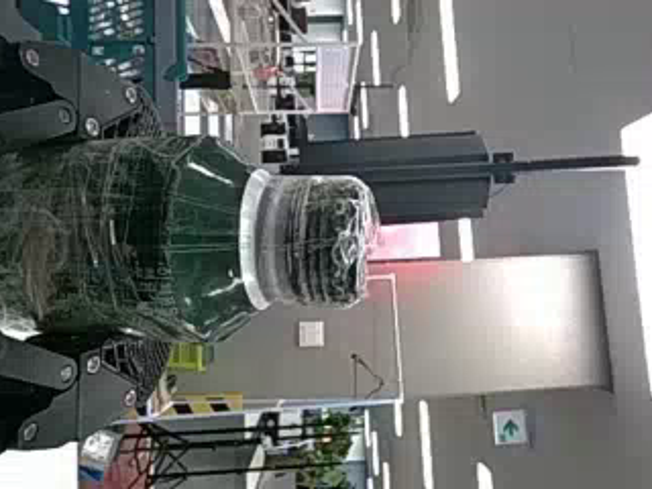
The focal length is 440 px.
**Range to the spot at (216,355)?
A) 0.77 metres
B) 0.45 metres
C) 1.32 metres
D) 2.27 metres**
D

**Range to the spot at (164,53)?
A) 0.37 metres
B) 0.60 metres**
B

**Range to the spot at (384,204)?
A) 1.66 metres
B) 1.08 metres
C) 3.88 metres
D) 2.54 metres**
A

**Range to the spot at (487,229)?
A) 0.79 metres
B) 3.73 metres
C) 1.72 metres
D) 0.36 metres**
B

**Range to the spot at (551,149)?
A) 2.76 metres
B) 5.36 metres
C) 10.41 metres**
A

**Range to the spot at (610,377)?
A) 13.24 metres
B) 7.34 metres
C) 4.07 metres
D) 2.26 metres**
D

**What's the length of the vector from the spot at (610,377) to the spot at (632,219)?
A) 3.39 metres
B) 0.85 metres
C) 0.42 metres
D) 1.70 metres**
B

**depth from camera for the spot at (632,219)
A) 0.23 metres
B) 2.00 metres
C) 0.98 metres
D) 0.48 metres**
B

